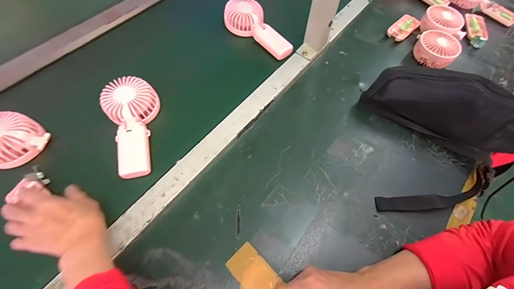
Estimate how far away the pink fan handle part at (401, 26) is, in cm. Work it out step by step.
Endpoints: (390, 37), (413, 16)
True size ≈ 7.6 cm
Size in pixels = √((413 - 390)² + (37 - 16)²) = 31 px
Focal length ≈ 240 px
Depth = focal length × true size / size in pixels = 240 × 7.6 / 31 = 58.8 cm
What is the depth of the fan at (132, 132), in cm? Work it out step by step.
Endpoints: (123, 76), (149, 174)
True size ≈ 17.4 cm
Size in pixels = √((149 - 123)² + (174 - 76)²) = 101 px
Depth = focal length × true size / size in pixels = 240 × 17.4 / 101 = 41.3 cm
